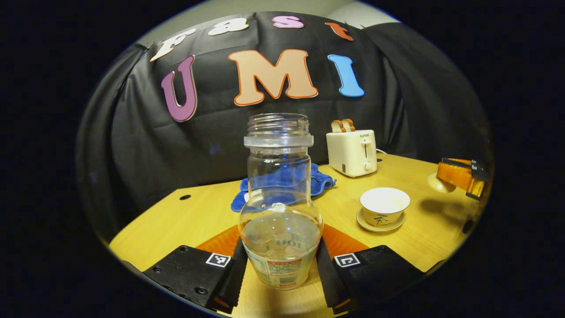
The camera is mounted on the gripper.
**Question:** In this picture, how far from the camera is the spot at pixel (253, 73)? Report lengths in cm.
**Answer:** Approximately 44.6 centimeters

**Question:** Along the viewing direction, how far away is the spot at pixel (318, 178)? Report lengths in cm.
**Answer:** Approximately 35.0 centimeters

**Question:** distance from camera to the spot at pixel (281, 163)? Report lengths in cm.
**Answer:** Approximately 7.4 centimeters

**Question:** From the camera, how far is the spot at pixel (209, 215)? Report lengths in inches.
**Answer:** Approximately 11.6 inches

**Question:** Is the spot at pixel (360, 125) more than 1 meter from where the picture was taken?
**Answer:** No

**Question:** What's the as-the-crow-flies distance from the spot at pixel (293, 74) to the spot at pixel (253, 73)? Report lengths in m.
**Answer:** Approximately 0.159 meters

